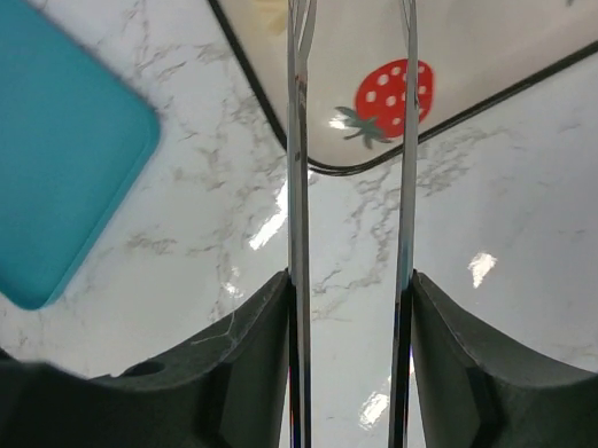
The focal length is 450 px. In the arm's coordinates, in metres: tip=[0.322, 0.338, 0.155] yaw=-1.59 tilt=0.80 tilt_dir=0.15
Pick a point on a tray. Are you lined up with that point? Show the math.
Tray: pixel (512, 13)
Going straight down, the gripper lands at: (390, 236)
Gap right in the picture ≈ 0.071 m
Gap up in the picture ≈ 0.130 m
Picture right, in the arm's axes = (cos(yaw), sin(yaw)) = (cos(-1.59), sin(-1.59)) = (-0.019, -1.000)
Picture up, in the arm's axes = (-sin(yaw), cos(yaw)) = (1.000, -0.019)
Move = gap right × picture right + gap up × picture up = 0.071 × (-0.019, -1.000) + 0.130 × (1.000, -0.019) = (0.129, -0.073) m
Goal = tip + move = (0.322, 0.338) + (0.129, -0.073) = (0.451, 0.265) m
Distance to move = √(0.129² + (-0.073)²) = 0.148 m
Lined up (within 0.02 m)? 0.148 ≥ 0.02, so no
